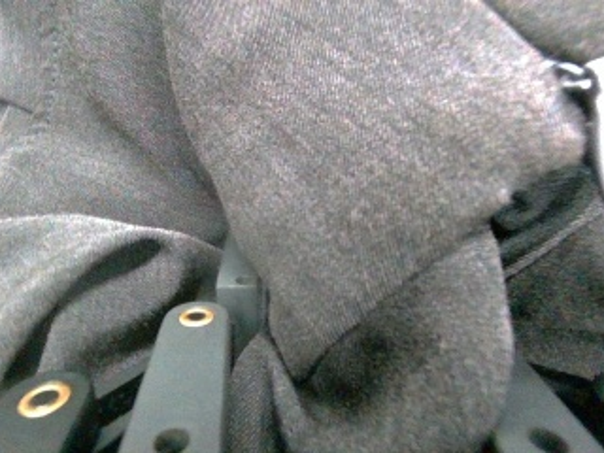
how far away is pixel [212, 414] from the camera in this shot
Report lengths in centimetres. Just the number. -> 5.5
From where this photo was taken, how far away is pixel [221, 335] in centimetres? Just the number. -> 7.1
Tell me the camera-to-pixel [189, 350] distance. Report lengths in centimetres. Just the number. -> 6.7
